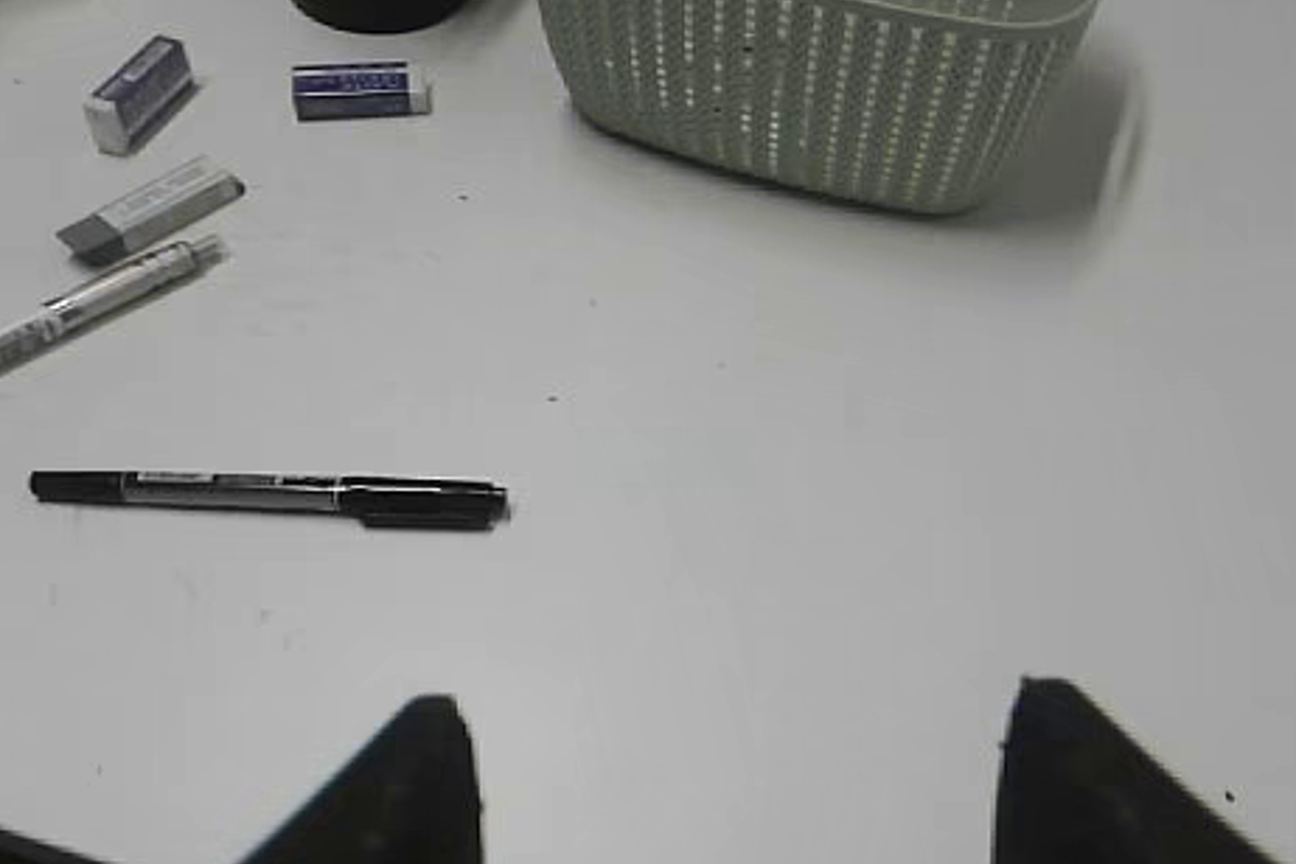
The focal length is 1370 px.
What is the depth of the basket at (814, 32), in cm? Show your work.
Real span ~ 18.7 cm
Edges: (551, 51), (1078, 51)
Apparent span = 1078 - 551 = 527 px
Depth = focal length * real span / apparent span = 1370 * 18.7 / 527 = 48.6 cm
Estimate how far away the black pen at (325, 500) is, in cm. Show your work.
Real span ~ 13.7 cm
Edges: (31, 491), (508, 507)
Apparent span = sqrt((508 - 31)**2 + (507 - 491)**2) = 477 px
Depth = focal length * real span / apparent span = 1370 * 13.7 / 477 = 39.3 cm
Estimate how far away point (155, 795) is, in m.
0.354
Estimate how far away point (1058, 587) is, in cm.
41.1
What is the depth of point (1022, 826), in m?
0.112
